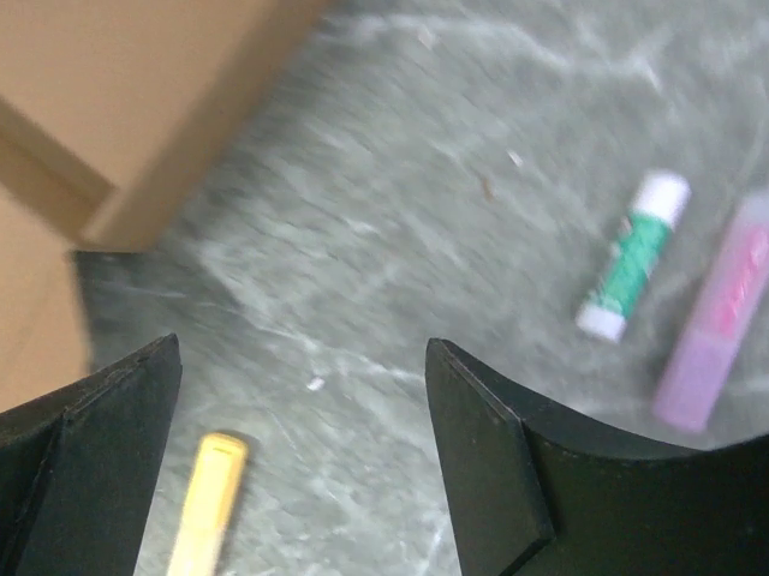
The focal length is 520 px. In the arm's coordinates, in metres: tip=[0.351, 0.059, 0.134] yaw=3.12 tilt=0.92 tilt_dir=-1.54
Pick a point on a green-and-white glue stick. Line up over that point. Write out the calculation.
Green-and-white glue stick: pixel (659, 204)
Where the gripper would land: (329, 334)
Gap right in the picture ≈ 0.155 m
Gap up in the picture ≈ 0.060 m
Picture right, in the arm's axes = (cos(yaw), sin(yaw)) = (cos(3.12), sin(3.12)) = (-1.000, 0.022)
Picture up, in the arm's axes = (-sin(yaw), cos(yaw)) = (-0.022, -1.000)
Move = gap right · picture right + gap up · picture up = 0.155 · (-1.000, 0.022) + 0.060 · (-0.022, -1.000) = (-0.156, -0.057) m
New position = tip + move = (0.351, 0.059) + (-0.156, -0.057) = (0.195, 0.002) m
Distance to move = √((-0.156)² + (-0.057)²) = 0.166 m
Lined up before moving (within 0.02 m)? 0.166 ≥ 0.02, so no
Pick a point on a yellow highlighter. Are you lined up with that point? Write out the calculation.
Yellow highlighter: pixel (219, 465)
Where the gripper would land: (329, 334)
Gap right in the picture ≈ -0.055 m
Gap up in the picture ≈ -0.064 m
Picture right, in the arm's axes = (cos(yaw), sin(yaw)) = (cos(3.12), sin(3.12)) = (-1.000, 0.022)
Picture up, in the arm's axes = (-sin(yaw), cos(yaw)) = (-0.022, -1.000)
Move = gap right · picture right + gap up · picture up = -0.055 · (-1.000, 0.022) + (-0.064) · (-0.022, -1.000) = (0.056, 0.063) m
New position = tip + move = (0.351, 0.059) + (0.056, 0.063) = (0.407, 0.122) m
Distance to move = √(0.056² + 0.063²) = 0.084 m
Lined up (within 0.02 m)? 0.084 ≥ 0.02, so no
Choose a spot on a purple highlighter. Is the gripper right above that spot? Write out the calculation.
Purple highlighter: pixel (735, 282)
Where the gripper would land: (329, 334)
Gap right in the picture ≈ 0.191 m
Gap up in the picture ≈ 0.024 m
Picture right, in the arm's axes = (cos(yaw), sin(yaw)) = (cos(3.12), sin(3.12)) = (-1.000, 0.022)
Picture up, in the arm's axes = (-sin(yaw), cos(yaw)) = (-0.022, -1.000)
Move = gap right · picture right + gap up · picture up = 0.191 · (-1.000, 0.022) + 0.024 · (-0.022, -1.000) = (-0.192, -0.020) m
New position = tip + move = (0.351, 0.059) + (-0.192, -0.020) = (0.159, 0.039) m
Distance to move = √((-0.192)² + (-0.020)²) = 0.193 m
Lined up (within 0.02 m)? 0.193 ≥ 0.02, so no
